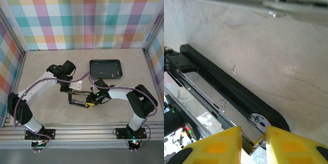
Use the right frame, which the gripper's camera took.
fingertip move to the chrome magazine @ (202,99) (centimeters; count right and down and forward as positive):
[-4.8, -0.3, 3.8]
